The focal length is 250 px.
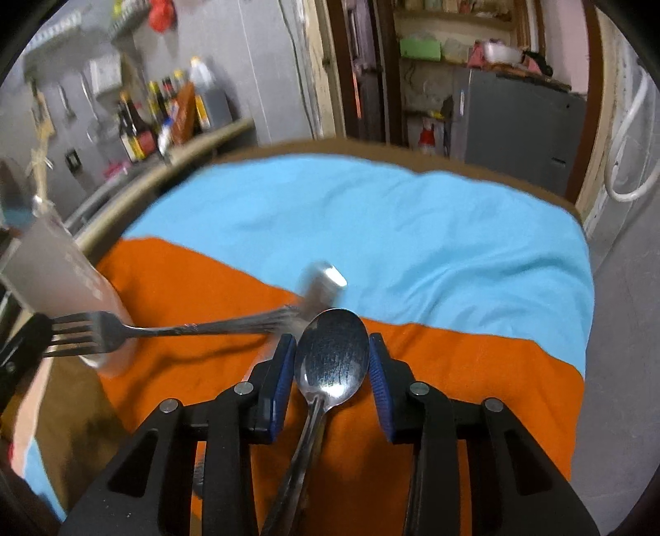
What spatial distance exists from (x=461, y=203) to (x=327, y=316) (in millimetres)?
147

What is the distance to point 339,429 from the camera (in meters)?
0.11

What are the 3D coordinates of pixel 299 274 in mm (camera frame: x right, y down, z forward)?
(-20, -1, 179)

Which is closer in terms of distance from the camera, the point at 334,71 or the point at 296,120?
the point at 334,71

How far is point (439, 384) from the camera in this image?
4.64 inches

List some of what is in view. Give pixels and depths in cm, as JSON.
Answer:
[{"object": "flat steel knife", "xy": [320, 280], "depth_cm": 16.0}, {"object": "spoon", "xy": [332, 360], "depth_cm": 10.8}]

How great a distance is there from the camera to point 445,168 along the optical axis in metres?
0.22

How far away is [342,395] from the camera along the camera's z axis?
10.5cm

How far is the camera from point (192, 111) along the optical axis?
0.53m

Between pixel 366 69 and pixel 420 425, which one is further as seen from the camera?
pixel 366 69

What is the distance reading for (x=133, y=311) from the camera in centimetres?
17.7

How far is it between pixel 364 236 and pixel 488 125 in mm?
823

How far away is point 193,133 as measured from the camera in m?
0.58

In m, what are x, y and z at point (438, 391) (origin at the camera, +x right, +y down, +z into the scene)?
(0.037, 0.039, 0.073)

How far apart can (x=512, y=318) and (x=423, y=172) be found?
0.15 m

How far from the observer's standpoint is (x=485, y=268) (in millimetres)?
147

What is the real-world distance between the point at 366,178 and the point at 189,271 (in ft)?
0.58

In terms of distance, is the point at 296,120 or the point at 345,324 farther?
the point at 296,120
